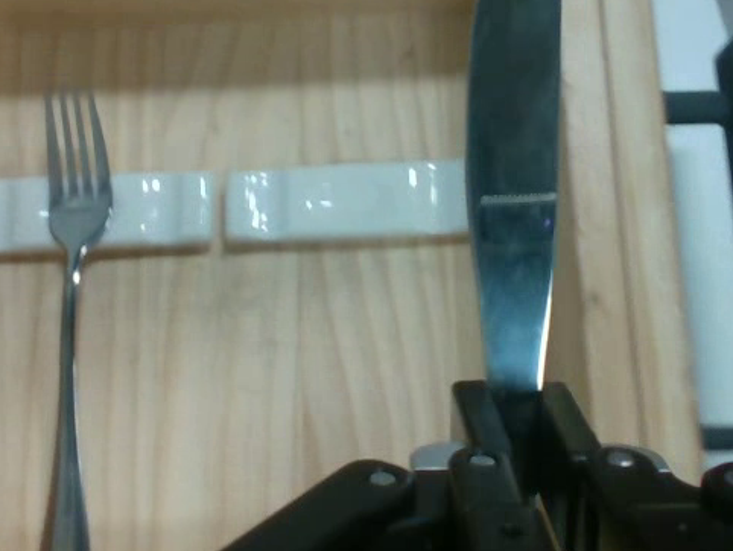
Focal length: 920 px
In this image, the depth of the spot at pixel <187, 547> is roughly 14.9 inches.
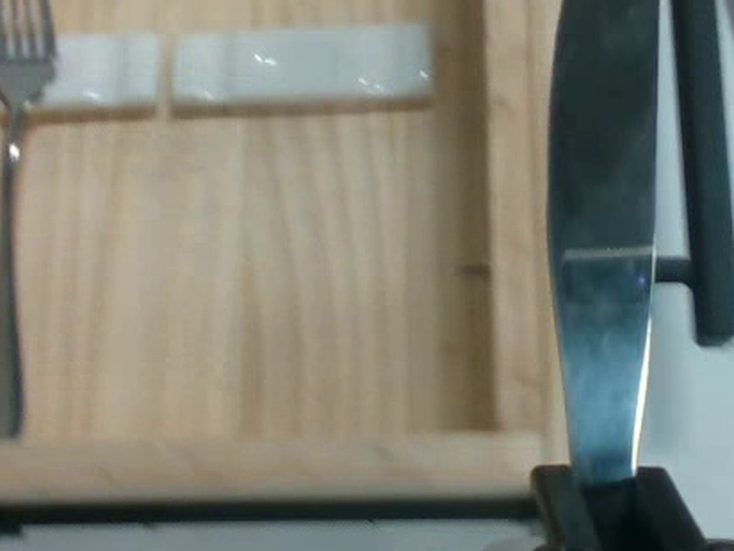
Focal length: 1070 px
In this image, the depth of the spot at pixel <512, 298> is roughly 13.2 inches.
